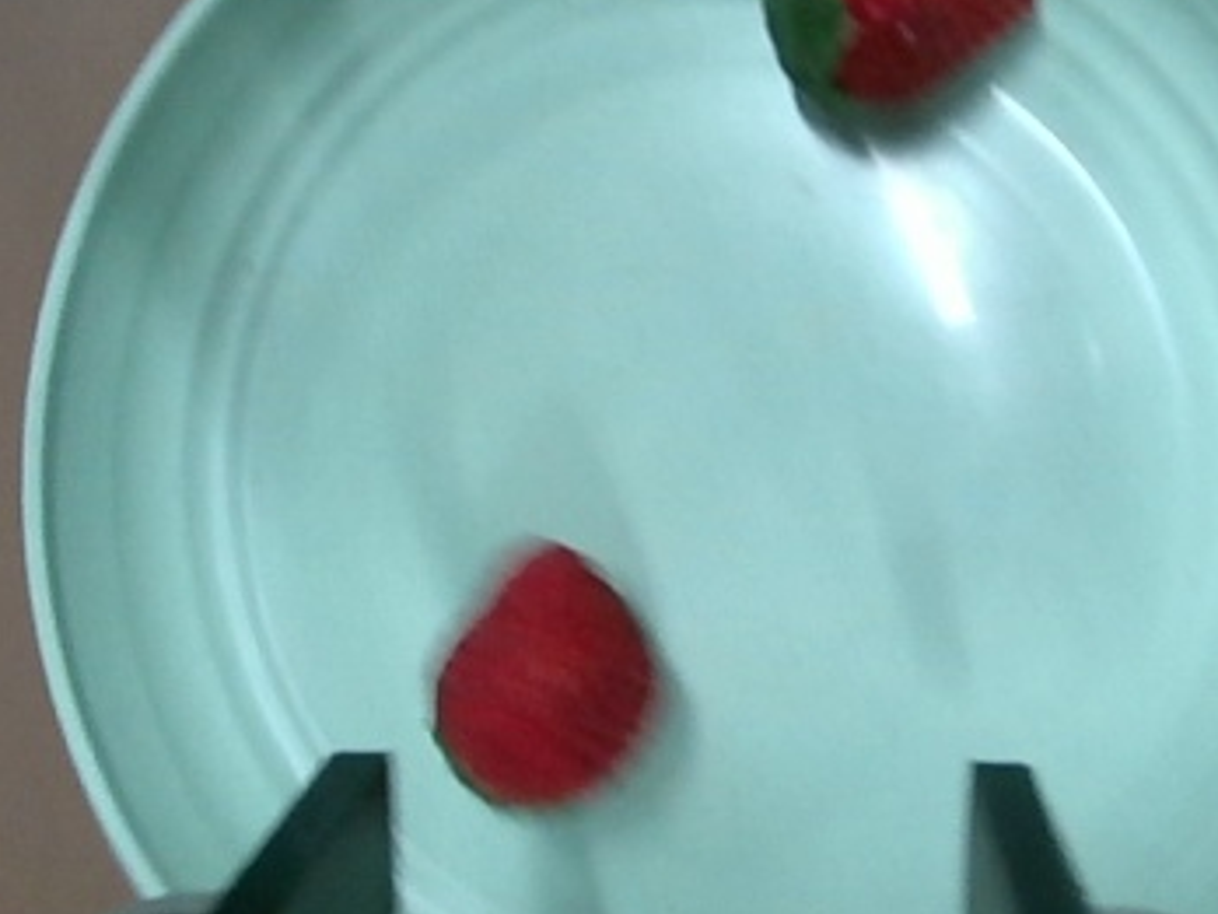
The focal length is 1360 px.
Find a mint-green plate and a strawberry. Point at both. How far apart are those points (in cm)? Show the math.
Mint-green plate: pixel (1027, 428), depth ~ 19.3 cm
Strawberry: pixel (547, 688), depth ~ 18.7 cm
Offset in the image plane ~ 7.6 cm
Depth offset = 19.3 - 18.7 = 0.6 cm
Total distance = sqrt(offset in the image plane**2 + depth offset**2) = sqrt(7.6**2 + 0.6**2) = 7.6 cm
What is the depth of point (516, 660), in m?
0.189
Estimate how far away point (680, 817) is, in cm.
19.8
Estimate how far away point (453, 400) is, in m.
0.209
